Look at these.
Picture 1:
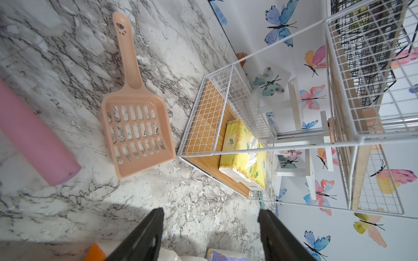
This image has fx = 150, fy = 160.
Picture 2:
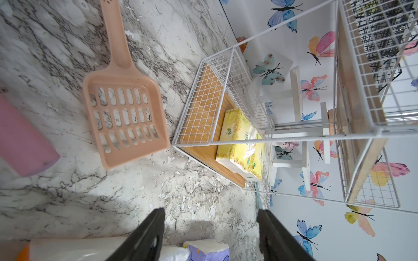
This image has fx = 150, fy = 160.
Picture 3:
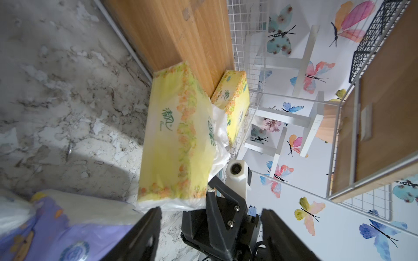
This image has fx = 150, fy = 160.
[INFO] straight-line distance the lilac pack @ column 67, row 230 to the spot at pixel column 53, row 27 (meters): 0.123
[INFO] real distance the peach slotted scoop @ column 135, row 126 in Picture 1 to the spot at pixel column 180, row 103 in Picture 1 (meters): 0.098
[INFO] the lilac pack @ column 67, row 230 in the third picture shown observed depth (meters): 0.088
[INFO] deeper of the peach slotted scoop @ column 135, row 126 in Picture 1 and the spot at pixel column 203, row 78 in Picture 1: spot at pixel column 203, row 78 in Picture 1
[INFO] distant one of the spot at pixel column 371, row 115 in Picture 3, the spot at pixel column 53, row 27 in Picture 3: spot at pixel column 371, row 115 in Picture 3
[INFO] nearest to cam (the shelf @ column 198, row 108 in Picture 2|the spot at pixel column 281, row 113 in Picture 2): shelf @ column 198, row 108 in Picture 2
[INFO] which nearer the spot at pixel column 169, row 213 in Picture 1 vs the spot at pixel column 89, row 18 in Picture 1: spot at pixel column 89, row 18 in Picture 1
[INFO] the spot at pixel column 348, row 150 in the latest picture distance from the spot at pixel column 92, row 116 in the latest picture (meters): 0.321
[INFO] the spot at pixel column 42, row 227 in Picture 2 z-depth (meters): 0.128
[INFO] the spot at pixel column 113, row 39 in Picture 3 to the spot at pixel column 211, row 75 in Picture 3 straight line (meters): 0.163
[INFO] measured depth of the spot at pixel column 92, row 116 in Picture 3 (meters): 0.131
